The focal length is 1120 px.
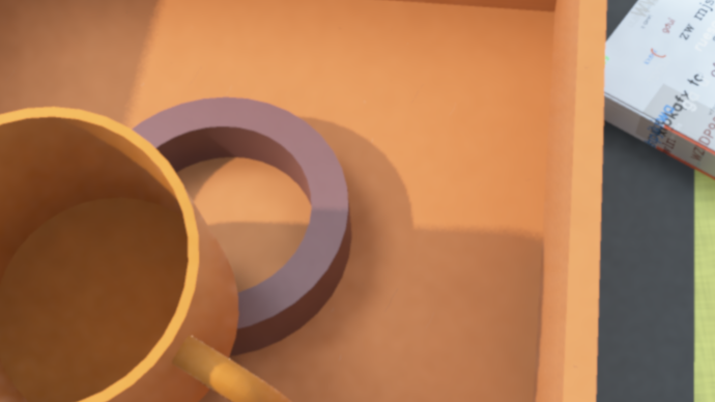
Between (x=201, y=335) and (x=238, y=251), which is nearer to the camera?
(x=201, y=335)

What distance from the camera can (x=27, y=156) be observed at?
360 millimetres

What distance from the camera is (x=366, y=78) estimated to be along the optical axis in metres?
0.491

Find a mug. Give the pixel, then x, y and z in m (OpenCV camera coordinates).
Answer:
(72, 282), at (-0.104, 0.030, 0.411)

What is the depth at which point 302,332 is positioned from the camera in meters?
0.434

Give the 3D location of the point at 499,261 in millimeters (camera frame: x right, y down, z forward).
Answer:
(57, 24, 444)

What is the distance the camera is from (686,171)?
0.463m

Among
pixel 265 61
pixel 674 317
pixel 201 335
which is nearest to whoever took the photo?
pixel 201 335

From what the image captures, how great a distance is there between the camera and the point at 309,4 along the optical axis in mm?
513

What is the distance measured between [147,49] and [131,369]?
0.165 meters

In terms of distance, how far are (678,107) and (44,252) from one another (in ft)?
0.847

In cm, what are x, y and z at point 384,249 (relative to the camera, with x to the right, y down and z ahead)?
(1.1, 1.9, 44.9)

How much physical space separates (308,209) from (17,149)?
140 millimetres

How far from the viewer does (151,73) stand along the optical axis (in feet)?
1.636

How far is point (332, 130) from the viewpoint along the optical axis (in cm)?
47.9

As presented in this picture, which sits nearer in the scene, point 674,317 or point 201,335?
point 201,335

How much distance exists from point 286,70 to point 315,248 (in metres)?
0.105

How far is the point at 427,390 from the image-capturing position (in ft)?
1.376
